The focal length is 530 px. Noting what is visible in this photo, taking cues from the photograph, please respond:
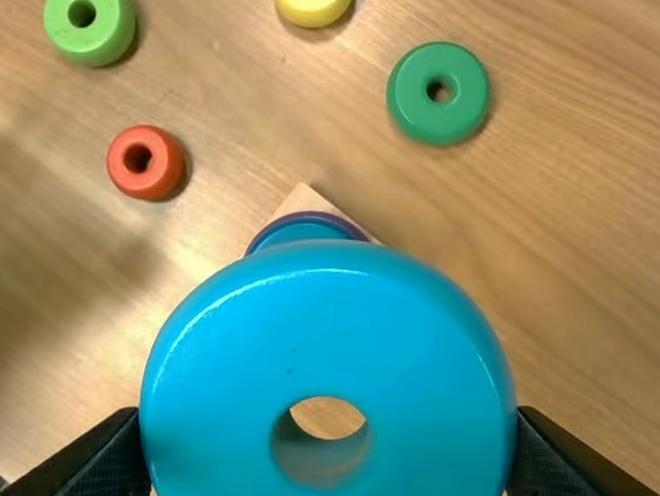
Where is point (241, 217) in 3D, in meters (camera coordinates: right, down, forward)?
(-0.054, -0.018, 0.318)

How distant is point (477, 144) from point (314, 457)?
254 mm

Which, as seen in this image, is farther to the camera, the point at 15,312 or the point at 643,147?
the point at 15,312

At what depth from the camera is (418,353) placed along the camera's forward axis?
0.079 meters

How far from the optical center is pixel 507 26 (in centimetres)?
31.0

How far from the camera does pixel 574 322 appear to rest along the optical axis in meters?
0.305

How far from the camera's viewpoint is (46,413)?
1.056ft

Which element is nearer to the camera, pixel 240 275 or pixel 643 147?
pixel 240 275

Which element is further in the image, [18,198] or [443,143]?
[18,198]

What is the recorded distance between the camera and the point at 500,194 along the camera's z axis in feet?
1.013

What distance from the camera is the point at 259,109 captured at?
12.55 inches

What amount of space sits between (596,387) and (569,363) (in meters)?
0.021

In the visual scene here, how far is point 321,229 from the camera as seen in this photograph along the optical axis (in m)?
0.264

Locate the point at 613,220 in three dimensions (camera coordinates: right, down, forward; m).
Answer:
(0.165, -0.016, 0.304)

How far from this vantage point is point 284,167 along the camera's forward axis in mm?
317

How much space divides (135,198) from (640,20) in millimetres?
316
